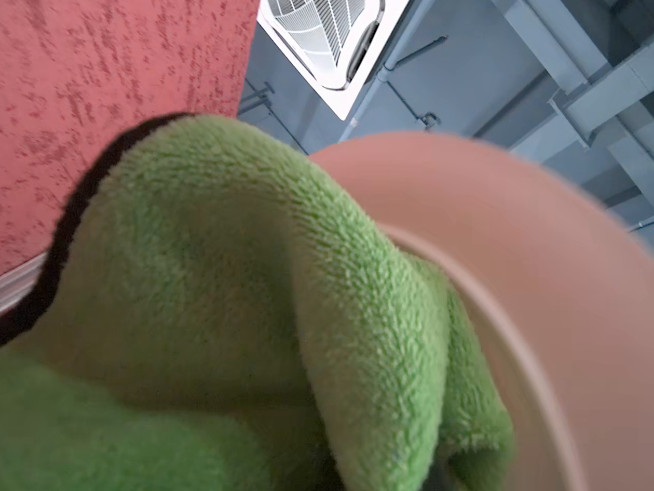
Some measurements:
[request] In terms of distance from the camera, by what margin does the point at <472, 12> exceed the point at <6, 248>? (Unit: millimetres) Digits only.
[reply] 1364
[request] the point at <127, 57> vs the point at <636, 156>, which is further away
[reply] point at <636, 156>
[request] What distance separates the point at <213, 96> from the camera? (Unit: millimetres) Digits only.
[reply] 602
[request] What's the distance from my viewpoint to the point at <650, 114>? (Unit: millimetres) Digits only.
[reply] 1269
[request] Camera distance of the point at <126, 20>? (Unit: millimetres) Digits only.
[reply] 388
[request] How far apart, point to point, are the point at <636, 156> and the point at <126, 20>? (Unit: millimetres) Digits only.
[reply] 1923
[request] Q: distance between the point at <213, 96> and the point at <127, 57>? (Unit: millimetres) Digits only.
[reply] 179
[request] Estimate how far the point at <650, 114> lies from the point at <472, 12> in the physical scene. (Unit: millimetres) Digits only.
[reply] 1189
